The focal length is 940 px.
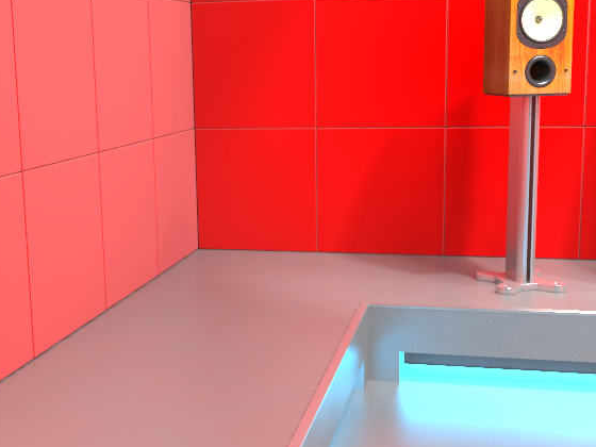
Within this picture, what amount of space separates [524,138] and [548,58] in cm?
27

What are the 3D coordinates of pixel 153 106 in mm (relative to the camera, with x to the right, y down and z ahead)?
(-515, -416, 3345)

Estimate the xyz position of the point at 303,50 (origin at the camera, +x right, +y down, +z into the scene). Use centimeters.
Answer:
(2, -67, 369)

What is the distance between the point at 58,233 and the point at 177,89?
3.81 feet

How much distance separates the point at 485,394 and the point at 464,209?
3.15ft

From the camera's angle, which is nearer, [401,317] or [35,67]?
[35,67]

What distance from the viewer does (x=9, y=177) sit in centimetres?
231

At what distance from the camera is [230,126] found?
12.5 ft

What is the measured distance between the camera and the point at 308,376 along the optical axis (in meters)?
2.32

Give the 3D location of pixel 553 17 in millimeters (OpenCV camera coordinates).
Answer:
(796, -642, 3005)

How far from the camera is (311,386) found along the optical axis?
88.6 inches

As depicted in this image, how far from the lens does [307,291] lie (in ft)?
10.4

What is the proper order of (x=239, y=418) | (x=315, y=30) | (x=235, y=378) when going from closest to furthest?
(x=239, y=418)
(x=235, y=378)
(x=315, y=30)

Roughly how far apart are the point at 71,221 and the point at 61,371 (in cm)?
50

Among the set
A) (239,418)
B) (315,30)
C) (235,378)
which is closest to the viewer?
(239,418)

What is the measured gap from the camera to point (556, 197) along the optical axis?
3.61m

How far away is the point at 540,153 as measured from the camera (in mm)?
3592

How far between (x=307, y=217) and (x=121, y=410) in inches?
71.5

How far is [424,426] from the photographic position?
8.73ft

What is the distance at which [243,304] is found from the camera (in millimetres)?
3009

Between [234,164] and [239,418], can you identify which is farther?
[234,164]

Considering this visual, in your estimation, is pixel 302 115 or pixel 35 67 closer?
pixel 35 67

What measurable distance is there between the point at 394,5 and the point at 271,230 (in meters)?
1.00
